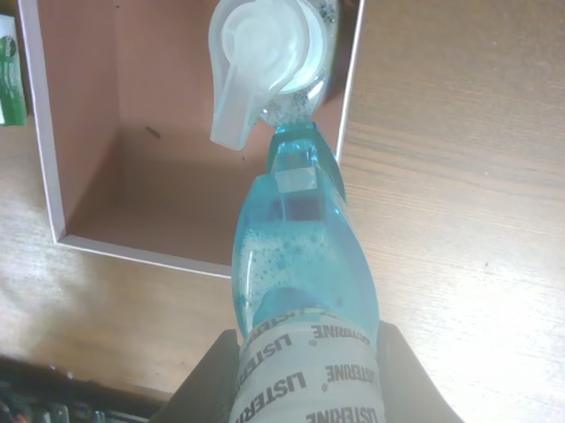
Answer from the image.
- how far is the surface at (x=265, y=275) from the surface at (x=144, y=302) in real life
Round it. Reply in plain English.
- That's roughly 13 inches.
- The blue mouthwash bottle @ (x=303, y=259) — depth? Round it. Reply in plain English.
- Around 4 inches.
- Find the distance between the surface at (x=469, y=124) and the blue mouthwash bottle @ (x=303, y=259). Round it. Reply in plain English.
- It's about 9 inches.
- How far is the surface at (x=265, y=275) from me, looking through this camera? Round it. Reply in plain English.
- Looks like 4 inches.
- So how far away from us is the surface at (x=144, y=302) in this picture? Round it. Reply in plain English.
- Roughly 16 inches.
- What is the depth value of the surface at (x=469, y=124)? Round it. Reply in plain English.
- 11 inches from the camera.
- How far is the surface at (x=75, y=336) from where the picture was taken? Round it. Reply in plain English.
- About 17 inches.
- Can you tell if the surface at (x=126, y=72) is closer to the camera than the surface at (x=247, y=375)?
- No.
